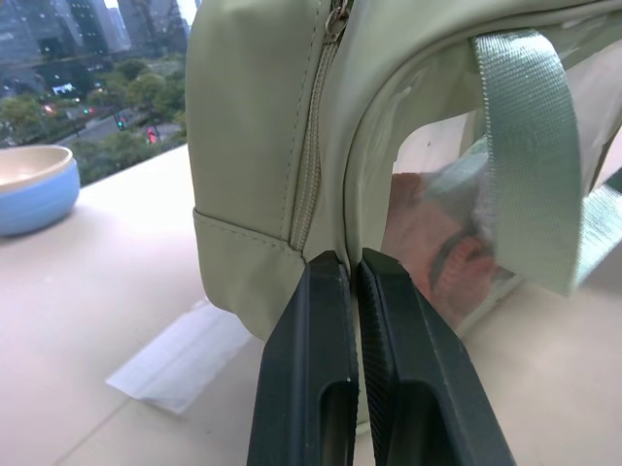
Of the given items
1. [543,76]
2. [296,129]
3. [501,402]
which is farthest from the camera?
[501,402]

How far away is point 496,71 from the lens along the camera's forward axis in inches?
3.27

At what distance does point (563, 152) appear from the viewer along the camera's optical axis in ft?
0.291

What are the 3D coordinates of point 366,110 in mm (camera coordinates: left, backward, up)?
(-12, -80, 27)

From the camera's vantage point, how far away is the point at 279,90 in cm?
11.6

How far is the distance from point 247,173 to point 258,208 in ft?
0.043

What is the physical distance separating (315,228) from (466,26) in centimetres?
6.8

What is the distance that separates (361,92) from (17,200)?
45.6cm

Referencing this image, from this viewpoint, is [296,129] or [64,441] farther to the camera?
[64,441]

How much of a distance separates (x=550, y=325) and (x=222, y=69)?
191 millimetres

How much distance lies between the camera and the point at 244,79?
122 millimetres

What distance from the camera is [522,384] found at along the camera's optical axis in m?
0.165

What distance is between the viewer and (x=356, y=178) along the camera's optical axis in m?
0.085

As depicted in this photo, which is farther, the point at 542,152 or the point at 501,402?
the point at 501,402

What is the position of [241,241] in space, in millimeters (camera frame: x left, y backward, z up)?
(27, -149, -2)

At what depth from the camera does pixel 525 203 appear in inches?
3.70

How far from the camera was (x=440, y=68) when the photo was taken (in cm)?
8.9

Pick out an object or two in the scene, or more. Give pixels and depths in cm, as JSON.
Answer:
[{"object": "white slip", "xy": [180, 353], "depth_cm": 22.7}]
